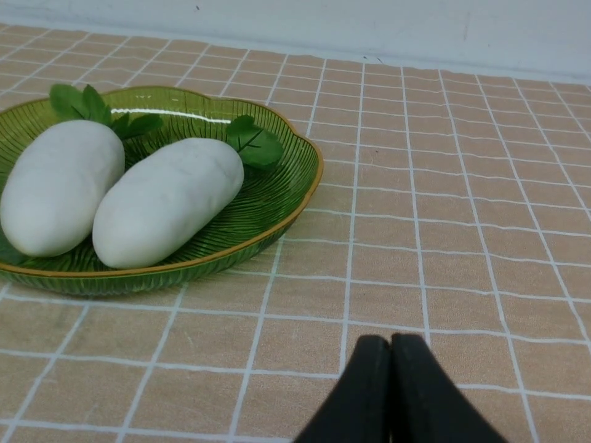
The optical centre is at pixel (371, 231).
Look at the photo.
**Question:** Please provide the camera-relative position of the radishes as an (x, y, z) triple in inches, using the convention x right, y down, z forward.
**Answer:** (-5.9, -1.0, 13.2)

